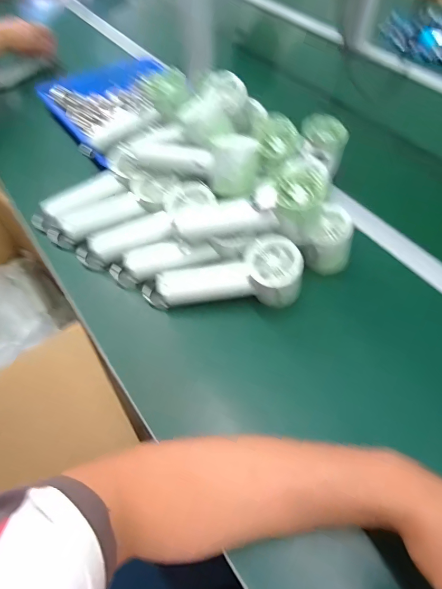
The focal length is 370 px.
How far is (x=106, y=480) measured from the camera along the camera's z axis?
0.931 feet

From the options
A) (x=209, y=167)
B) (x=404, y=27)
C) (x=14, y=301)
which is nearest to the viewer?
(x=209, y=167)

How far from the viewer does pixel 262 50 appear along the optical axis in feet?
5.243

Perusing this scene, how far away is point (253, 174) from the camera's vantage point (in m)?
0.501

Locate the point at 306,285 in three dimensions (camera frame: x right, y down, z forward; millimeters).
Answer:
(134, -13, 574)

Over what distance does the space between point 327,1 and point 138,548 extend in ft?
6.822

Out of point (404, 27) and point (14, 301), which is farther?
point (404, 27)

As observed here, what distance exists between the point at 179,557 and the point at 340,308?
1.309ft

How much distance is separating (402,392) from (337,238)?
233mm

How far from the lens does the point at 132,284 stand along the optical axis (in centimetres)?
51.1

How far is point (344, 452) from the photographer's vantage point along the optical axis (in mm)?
295

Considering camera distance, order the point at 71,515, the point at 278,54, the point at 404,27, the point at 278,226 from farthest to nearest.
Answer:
the point at 278,54 > the point at 404,27 > the point at 278,226 > the point at 71,515

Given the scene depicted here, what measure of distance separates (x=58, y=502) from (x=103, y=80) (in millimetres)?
856

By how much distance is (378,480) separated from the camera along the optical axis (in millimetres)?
279

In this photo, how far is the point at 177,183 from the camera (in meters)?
0.525

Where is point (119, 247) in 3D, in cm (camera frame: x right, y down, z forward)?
(-13.3, -6.0, 50.5)

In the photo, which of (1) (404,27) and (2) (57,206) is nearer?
(2) (57,206)

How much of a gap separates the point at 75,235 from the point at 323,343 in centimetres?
39.3

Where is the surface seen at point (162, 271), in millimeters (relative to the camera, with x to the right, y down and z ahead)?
(-72, -27, 474)

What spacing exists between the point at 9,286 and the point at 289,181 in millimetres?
700

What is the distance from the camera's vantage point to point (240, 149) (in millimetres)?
473

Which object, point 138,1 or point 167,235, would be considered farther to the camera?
point 138,1

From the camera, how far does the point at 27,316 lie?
0.795 meters
